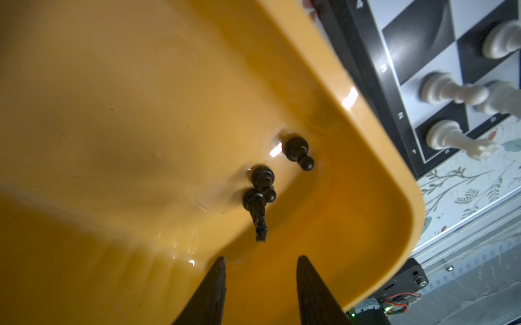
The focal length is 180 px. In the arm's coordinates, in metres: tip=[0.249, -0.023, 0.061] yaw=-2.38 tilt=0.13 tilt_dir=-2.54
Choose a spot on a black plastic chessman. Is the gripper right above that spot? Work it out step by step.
Black plastic chessman: pixel (297, 148)
Where the gripper would land: (254, 234)
Error right in the picture: about 0.029 m
Error up in the picture: about 0.044 m
Picture right, in the arm's axes = (cos(yaw), sin(yaw)) = (cos(-2.38), sin(-2.38)) = (-0.724, -0.690)
Picture up, in the arm's axes = (-sin(yaw), cos(yaw)) = (0.690, -0.724)
Move = error right * picture right + error up * picture up = 0.029 * (-0.724, -0.690) + 0.044 * (0.690, -0.724) = (0.009, -0.052) m
Target = tip + move = (0.249, -0.023) + (0.009, -0.052) = (0.258, -0.075) m
Length of the move = sqrt(0.009^2 + (-0.052)^2) = 0.053 m
Lined up (within 0.02 m)? 0.053 >= 0.02, so no
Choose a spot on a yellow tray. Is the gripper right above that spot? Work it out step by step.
Yellow tray: pixel (154, 96)
Where the gripper would land: (254, 234)
Error right in the picture: about -0.048 m
Error up in the picture: about 0.074 m
Picture right, in the arm's axes = (cos(yaw), sin(yaw)) = (cos(-2.38), sin(-2.38)) = (-0.724, -0.690)
Picture up, in the arm's axes = (-sin(yaw), cos(yaw)) = (0.690, -0.724)
Move = error right * picture right + error up * picture up = -0.048 * (-0.724, -0.690) + 0.074 * (0.690, -0.724) = (0.086, -0.020) m
Target = tip + move = (0.249, -0.023) + (0.086, -0.020) = (0.335, -0.043) m
Length of the move = sqrt(0.086^2 + (-0.020)^2) = 0.088 m
Lined up (within 0.02 m)? 0.088 >= 0.02, so no
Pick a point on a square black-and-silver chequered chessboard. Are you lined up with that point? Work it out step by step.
Square black-and-silver chequered chessboard: pixel (397, 41)
Where the gripper would land: (254, 234)
Error right in the picture: about 0.073 m
Error up in the picture: about 0.097 m
Picture right, in the arm's axes = (cos(yaw), sin(yaw)) = (cos(-2.38), sin(-2.38)) = (-0.724, -0.690)
Picture up, in the arm's axes = (-sin(yaw), cos(yaw)) = (0.690, -0.724)
Move = error right * picture right + error up * picture up = 0.073 * (-0.724, -0.690) + 0.097 * (0.690, -0.724) = (0.014, -0.121) m
Target = tip + move = (0.249, -0.023) + (0.014, -0.121) = (0.263, -0.144) m
Length of the move = sqrt(0.014^2 + (-0.121)^2) = 0.122 m
Lined up (within 0.02 m)? 0.122 >= 0.02, so no
